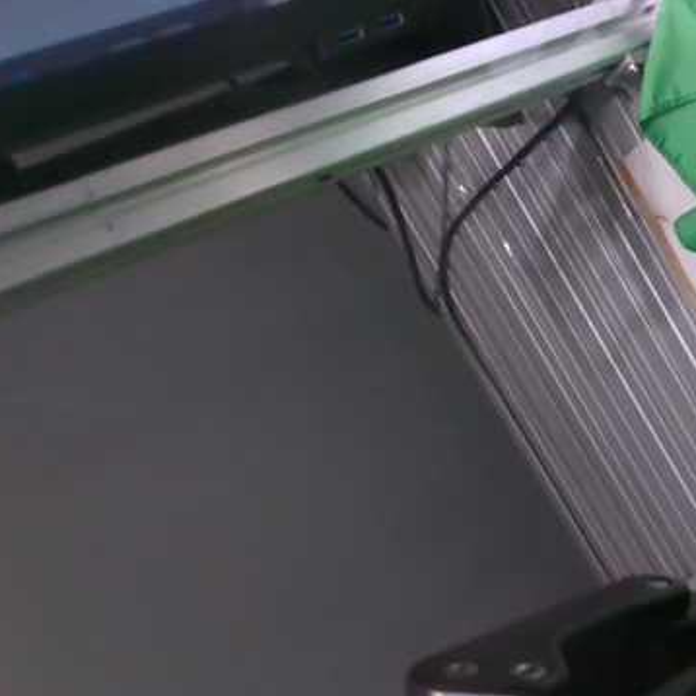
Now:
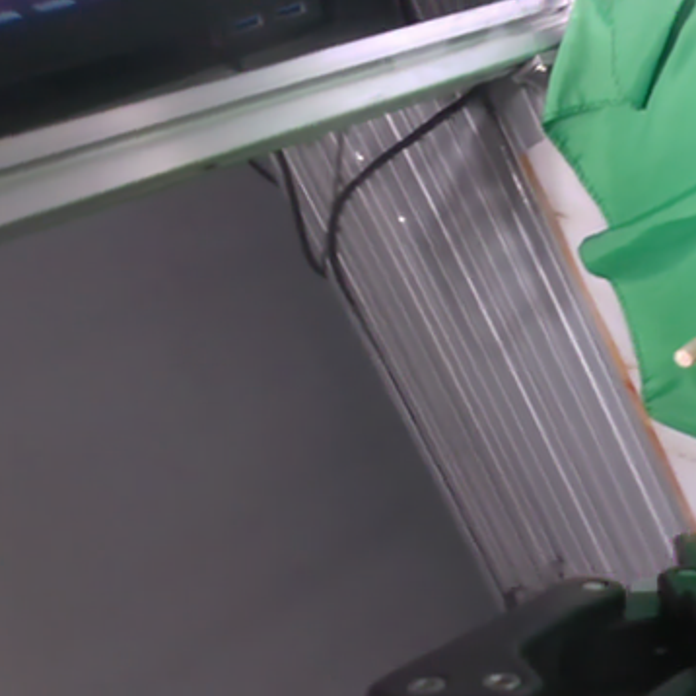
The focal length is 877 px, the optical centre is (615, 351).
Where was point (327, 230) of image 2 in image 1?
[438, 268]
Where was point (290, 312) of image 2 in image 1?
[408, 354]
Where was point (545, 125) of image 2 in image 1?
[641, 125]
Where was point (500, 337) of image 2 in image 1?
[611, 352]
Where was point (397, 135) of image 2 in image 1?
[498, 163]
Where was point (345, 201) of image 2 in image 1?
[452, 236]
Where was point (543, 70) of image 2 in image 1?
[635, 70]
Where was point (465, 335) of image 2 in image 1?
[576, 355]
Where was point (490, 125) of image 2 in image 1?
[586, 138]
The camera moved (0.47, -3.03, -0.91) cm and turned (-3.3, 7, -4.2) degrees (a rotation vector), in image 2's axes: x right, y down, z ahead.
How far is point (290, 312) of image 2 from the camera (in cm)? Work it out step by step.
Match in image 1: (408, 354)
Lens distortion: small
With the camera's turn undone = (408, 354) rotated by (3.3, -7, 4.2) degrees = (293, 283)
Shift in y = 283 - 312 = -29 px
Pixels from centre = 283 - 351 = -68 px
Depth = (focal length * move down - pixels from centre * move ahead) / shift = (877 * (-3.03) - (-68) * (-0.91)) / (-29) = (-2657.31 - 61.88) / (-29) = -2719.19 / (-29) = 93.8 cm
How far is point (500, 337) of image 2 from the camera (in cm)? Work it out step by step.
Match in image 1: (611, 352)
Lens distortion: small
With the camera's turn undone = (611, 352) rotated by (3.3, -7, 4.2) degrees = (505, 297)
Shift in y = 297 - 337 = -40 px
Pixels from centre = 297 - 351 = -54 px
Depth = (focal length * move down - pixels from centre * move ahead) / shift = (877 * (-3.03) - (-54) * (-0.91)) / (-40) = (-2657.31 - 49.14) / (-40) = -2706.45 / (-40) = 67.7 cm
